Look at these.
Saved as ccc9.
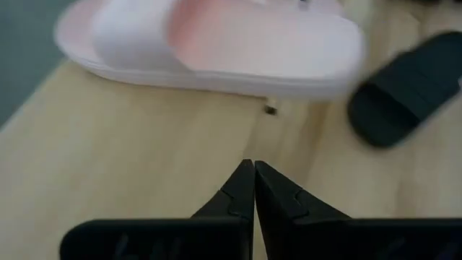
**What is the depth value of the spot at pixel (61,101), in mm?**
approximately 205 mm

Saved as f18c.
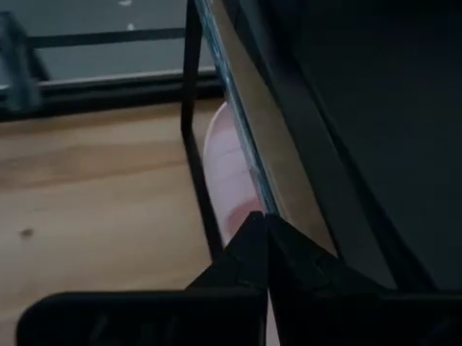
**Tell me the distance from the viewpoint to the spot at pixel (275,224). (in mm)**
approximately 94 mm

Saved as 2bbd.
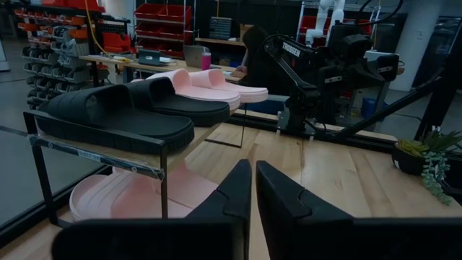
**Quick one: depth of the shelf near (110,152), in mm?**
approximately 284 mm

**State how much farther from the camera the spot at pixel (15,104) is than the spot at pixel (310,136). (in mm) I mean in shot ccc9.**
approximately 1039 mm

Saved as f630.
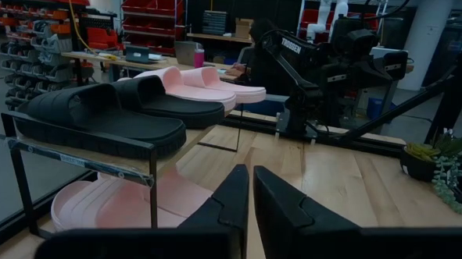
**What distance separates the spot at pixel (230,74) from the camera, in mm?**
approximately 2157 mm

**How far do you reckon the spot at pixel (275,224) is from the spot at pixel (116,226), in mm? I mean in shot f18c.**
approximately 180 mm

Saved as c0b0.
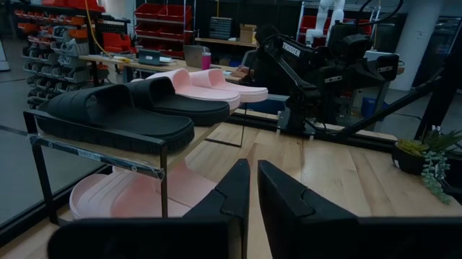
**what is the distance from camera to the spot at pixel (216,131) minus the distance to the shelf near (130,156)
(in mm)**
approximately 482 mm

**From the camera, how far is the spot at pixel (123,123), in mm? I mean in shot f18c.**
approximately 278 mm

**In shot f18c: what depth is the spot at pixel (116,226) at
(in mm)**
approximately 240 mm

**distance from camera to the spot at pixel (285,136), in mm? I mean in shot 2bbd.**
approximately 775 mm

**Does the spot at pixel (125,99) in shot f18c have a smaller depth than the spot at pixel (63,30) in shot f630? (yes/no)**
yes

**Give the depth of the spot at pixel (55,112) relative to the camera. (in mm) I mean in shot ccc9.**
approximately 201 mm

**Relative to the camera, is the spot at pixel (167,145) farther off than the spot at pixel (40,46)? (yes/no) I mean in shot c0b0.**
no

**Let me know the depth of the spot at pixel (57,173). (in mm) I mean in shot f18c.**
approximately 253 mm

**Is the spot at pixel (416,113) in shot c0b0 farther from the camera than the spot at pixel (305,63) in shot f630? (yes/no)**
yes

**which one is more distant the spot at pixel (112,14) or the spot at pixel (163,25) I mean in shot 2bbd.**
the spot at pixel (163,25)

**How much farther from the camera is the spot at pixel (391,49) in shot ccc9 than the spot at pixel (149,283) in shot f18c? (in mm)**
167 mm

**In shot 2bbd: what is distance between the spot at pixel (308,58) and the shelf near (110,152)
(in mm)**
approximately 585 mm

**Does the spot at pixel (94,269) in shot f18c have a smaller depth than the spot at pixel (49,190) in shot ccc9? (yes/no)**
no

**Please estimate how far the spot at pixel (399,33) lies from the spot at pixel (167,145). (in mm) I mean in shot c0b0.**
approximately 6102 mm

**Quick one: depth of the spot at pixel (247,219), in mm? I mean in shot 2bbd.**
approximately 63 mm

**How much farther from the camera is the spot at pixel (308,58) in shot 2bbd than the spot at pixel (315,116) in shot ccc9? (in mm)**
322 mm

